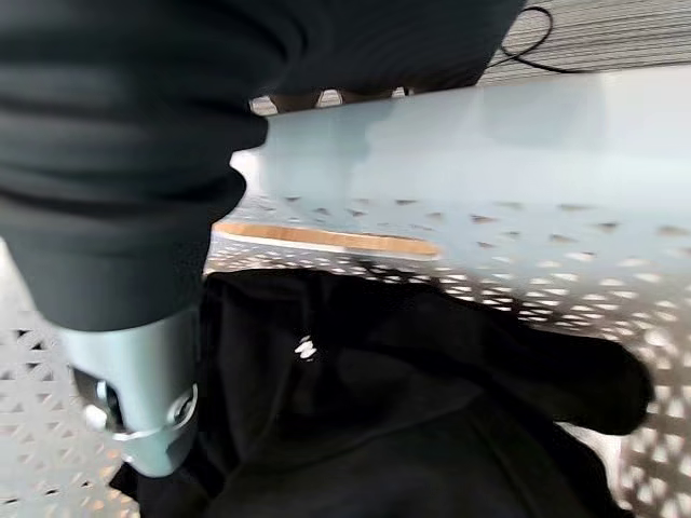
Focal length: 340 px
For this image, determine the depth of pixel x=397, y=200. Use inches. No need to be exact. 3 in
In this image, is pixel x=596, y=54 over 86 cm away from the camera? No
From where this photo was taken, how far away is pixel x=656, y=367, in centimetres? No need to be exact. 12 cm
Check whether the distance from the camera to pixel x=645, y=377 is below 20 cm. Yes
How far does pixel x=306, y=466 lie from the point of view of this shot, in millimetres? 124 mm
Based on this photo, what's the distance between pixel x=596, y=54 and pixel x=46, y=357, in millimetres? 776 mm
